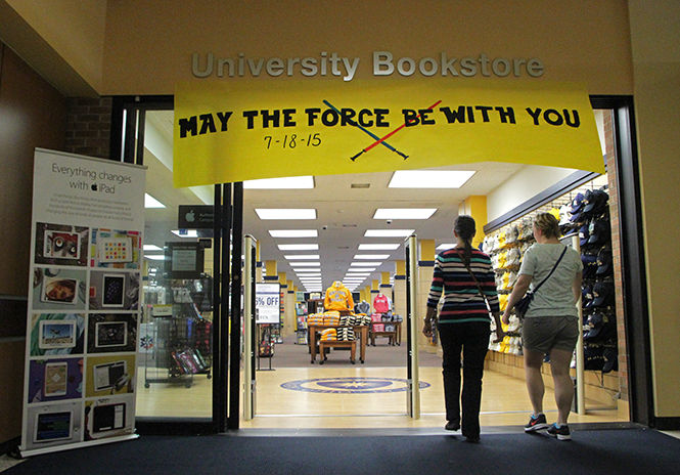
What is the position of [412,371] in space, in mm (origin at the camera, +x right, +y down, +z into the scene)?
(618, 1135, 5043)

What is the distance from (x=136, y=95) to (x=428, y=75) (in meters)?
2.28

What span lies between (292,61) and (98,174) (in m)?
1.68

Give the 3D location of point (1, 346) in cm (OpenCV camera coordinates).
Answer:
(-211, 68, 369)

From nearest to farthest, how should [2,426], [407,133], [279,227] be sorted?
[2,426], [407,133], [279,227]

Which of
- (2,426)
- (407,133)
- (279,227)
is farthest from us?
(279,227)

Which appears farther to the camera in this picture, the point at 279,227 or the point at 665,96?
the point at 279,227

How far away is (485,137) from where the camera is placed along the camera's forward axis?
14.6 ft

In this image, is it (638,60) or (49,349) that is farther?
(638,60)

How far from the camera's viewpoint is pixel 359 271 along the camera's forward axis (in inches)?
1128

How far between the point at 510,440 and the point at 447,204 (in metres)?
8.24

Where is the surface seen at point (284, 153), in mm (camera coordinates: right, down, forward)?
(-409, -624, 4387)

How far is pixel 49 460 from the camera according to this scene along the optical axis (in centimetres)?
350

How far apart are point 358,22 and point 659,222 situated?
2.78 meters

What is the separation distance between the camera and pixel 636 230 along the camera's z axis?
4547mm

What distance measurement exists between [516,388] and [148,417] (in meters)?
4.56

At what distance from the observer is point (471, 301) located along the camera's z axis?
3.96m

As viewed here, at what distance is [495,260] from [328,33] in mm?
5515

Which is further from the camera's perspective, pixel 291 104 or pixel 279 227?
pixel 279 227

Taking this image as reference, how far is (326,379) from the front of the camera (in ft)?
26.6

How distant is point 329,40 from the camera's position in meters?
4.65

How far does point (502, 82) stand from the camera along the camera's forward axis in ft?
15.1

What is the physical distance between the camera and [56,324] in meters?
3.77
